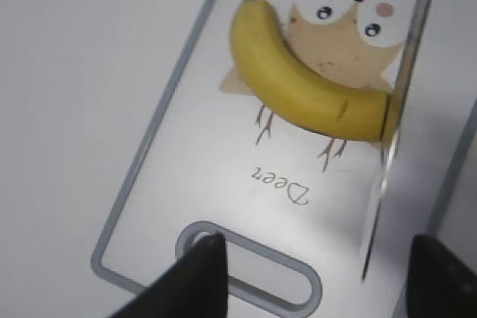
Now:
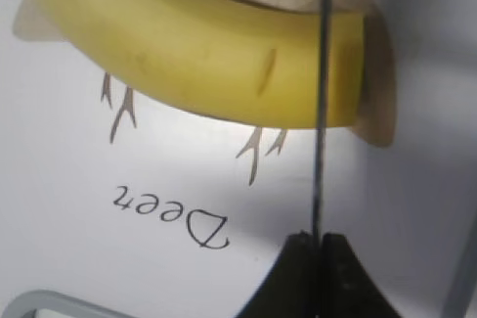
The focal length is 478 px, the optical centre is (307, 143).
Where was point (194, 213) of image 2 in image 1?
[292, 184]
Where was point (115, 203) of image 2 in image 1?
[253, 176]
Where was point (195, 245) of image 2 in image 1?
[290, 201]
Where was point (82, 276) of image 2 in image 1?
[227, 214]
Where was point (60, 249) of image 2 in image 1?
[219, 198]
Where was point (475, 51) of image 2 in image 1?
[439, 116]
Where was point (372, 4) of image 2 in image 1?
[392, 89]
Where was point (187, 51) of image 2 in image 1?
[309, 98]
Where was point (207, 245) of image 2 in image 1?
[296, 202]
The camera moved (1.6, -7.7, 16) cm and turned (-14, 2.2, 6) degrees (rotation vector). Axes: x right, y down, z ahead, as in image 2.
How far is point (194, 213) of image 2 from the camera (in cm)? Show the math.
In image 1: (292, 184)
Lens distortion: small
Without the rotation = (292, 184) rotated by (14, -2.2, -6) degrees = (272, 69)
Disparity in y = 69 - 213 = -144 px
Pixels from centre = 69 - 143 = -74 px
Depth = (focal length * move down - pixels from centre * move ahead) / disparity = (478 * (-7.7) - (-74) * 16) / (-144) = (-3680.6 - (-1184)) / (-144) = -2496.6 / (-144) = 17.3 cm
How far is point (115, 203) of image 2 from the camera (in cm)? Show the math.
In image 1: (253, 176)
Lens distortion: small
Without the rotation = (253, 176) rotated by (14, -2.2, -6) degrees = (231, 65)
Disparity in y = 65 - 203 = -138 px
Pixels from centre = 65 - 143 = -78 px
Depth = (focal length * move down - pixels from centre * move ahead) / disparity = (478 * (-7.7) - (-78) * 16) / (-138) = (-3680.6 - (-1248)) / (-138) = -2432.6 / (-138) = 17.6 cm
